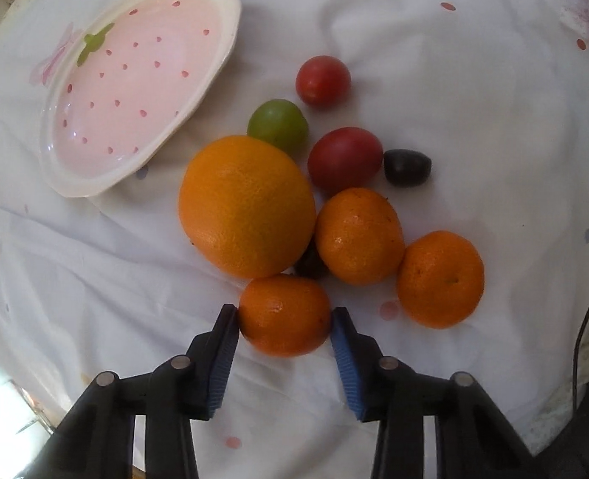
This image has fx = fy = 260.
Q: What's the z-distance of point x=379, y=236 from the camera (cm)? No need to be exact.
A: Somewhere near 9 cm.
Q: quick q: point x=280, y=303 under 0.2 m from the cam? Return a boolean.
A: True
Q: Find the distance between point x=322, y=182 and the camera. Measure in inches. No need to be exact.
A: Maybe 5 in.
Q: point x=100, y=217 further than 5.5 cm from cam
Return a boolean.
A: True
